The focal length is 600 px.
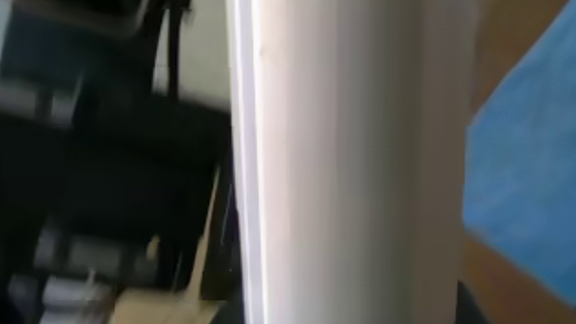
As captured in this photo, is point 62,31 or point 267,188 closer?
point 267,188

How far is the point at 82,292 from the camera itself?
0.643ft

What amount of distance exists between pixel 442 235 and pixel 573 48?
63.3 centimetres

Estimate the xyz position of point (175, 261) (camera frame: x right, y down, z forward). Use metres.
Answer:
(-0.036, 0.032, 0.205)

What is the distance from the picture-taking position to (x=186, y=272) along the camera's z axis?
20.7 centimetres

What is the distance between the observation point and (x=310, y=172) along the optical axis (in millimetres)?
60

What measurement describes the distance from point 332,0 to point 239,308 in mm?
51

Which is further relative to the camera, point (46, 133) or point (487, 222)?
point (487, 222)

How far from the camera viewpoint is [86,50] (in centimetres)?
21.2

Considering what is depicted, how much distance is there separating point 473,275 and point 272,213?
511 millimetres

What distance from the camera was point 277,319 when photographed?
0.222 feet

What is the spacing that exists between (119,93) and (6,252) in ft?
0.191

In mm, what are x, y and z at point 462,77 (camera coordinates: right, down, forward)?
(19, -9, 63)

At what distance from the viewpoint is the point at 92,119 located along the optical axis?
0.196 meters

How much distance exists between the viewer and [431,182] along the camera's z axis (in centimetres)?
6.3

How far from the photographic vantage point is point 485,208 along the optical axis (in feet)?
1.890

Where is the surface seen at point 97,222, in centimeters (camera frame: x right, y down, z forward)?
(-6.0, 1.9, 19.9)

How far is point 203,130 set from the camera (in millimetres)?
209

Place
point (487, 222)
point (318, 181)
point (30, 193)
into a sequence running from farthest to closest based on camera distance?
1. point (487, 222)
2. point (30, 193)
3. point (318, 181)

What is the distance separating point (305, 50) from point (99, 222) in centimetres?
15.8

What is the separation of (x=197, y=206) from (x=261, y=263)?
0.471 ft

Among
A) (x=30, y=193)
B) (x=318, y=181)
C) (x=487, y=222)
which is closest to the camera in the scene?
(x=318, y=181)

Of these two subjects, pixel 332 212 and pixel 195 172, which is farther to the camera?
pixel 195 172
